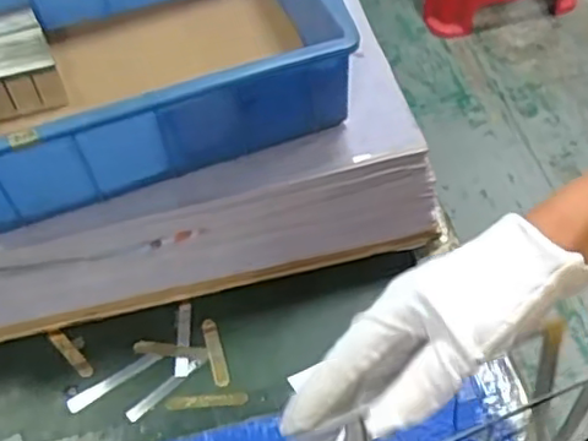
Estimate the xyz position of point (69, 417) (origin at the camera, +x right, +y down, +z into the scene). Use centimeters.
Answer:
(-16.7, 14.7, 55.8)

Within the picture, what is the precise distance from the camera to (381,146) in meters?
0.552

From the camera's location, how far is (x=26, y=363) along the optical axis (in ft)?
1.921

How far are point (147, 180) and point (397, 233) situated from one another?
201 mm

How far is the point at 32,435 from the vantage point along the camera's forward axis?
549mm

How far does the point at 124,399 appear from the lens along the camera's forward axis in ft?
1.854

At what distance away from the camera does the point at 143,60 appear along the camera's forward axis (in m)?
0.615

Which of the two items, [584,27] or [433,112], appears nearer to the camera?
[433,112]

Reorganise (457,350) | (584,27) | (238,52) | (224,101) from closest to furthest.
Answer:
(457,350) → (224,101) → (238,52) → (584,27)

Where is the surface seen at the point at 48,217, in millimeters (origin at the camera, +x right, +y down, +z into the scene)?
(-167, -1, 531)

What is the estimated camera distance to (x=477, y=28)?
1818 mm

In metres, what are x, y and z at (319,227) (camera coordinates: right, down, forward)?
(0.020, 0.006, 0.582)

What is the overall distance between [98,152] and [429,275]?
0.822ft

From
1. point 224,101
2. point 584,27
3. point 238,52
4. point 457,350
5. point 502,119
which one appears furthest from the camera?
point 584,27

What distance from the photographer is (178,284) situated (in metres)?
0.595

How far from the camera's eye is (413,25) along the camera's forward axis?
187.9 cm

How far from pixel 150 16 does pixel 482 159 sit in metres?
1.132

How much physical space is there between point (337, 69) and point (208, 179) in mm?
121

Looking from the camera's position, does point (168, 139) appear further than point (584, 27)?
No

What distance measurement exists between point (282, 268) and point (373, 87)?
16.2 centimetres

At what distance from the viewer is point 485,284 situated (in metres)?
0.346

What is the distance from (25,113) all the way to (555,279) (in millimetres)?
423

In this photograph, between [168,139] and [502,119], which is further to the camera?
[502,119]
